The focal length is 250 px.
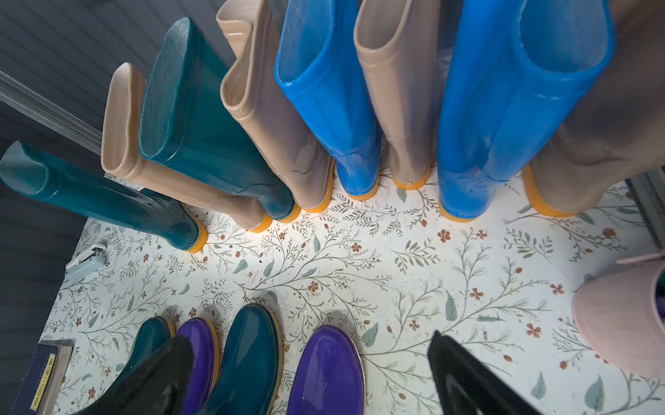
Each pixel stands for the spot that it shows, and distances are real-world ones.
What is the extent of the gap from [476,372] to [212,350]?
425mm

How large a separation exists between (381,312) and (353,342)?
5.6 cm

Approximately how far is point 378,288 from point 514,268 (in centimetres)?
17.3

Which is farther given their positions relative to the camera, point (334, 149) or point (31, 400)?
point (31, 400)

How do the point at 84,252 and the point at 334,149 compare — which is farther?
the point at 84,252

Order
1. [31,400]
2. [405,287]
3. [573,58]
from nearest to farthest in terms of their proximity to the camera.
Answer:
[573,58] → [405,287] → [31,400]

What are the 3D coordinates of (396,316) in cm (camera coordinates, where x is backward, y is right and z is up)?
(-35.2, 8.7, -14.2)

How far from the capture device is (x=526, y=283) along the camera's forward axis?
0.326m

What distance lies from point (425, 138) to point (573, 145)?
0.461 ft

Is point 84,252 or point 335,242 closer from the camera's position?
point 335,242

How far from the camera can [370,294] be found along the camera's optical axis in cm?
37.2

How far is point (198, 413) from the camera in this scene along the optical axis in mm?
274

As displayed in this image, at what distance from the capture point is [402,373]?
0.325 metres

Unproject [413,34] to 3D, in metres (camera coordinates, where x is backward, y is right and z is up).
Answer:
(-0.191, 0.060, 0.121)

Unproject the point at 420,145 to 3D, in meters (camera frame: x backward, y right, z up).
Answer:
(-0.329, 0.111, 0.074)

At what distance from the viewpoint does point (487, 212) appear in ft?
1.214

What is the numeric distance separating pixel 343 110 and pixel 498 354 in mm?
318

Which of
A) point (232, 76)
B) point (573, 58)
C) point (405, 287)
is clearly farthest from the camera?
point (405, 287)

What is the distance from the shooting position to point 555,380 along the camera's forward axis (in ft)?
0.942

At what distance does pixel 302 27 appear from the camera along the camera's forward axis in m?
0.208

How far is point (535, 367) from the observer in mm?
295

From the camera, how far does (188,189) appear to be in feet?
0.958

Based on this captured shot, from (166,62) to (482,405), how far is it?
340 mm
